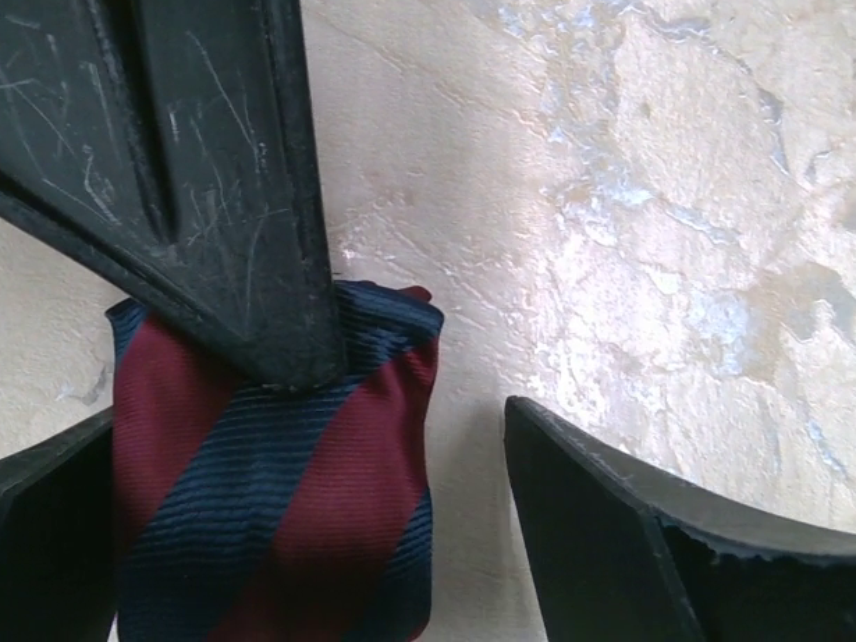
<question>What's the depth to the navy-and-dark-red striped twill necktie?
A: 9.6 cm
B: 6.5 cm</question>
<answer>A</answer>
<question>how far sideways is the navy-and-dark-red striped twill necktie from the tool tip</question>
<answer>left by 0.7 cm</answer>
